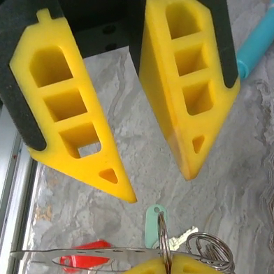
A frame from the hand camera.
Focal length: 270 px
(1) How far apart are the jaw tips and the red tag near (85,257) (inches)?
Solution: About 7.4 inches
